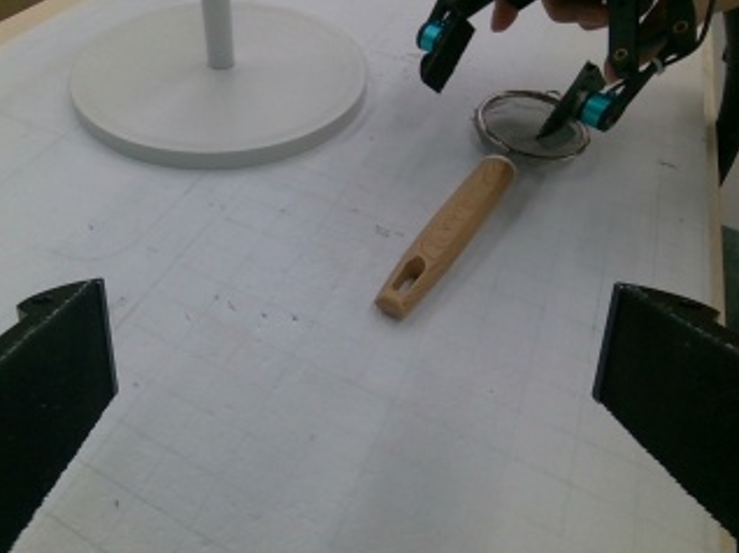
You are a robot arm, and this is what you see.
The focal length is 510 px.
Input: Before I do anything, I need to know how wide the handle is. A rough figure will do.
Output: 2 cm
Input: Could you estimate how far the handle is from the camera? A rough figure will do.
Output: 25 cm
